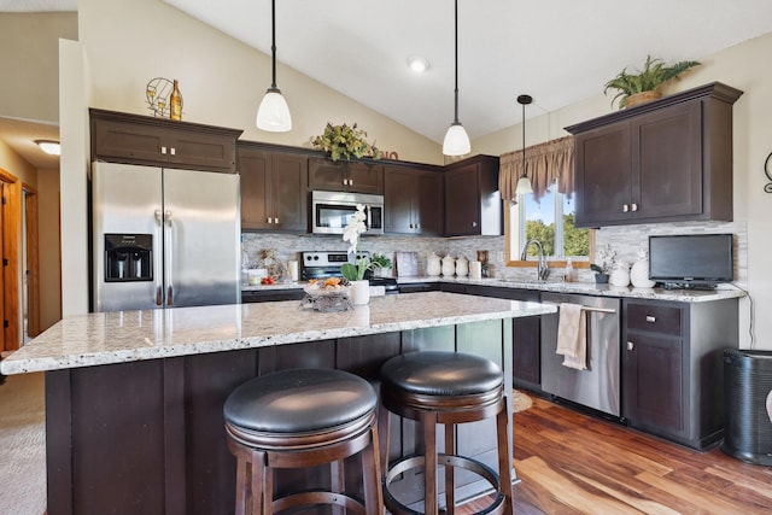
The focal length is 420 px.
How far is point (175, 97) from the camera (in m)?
3.385
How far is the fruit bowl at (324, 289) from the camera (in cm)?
181.1
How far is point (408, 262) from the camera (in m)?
4.969
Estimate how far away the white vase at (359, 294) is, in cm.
201.8
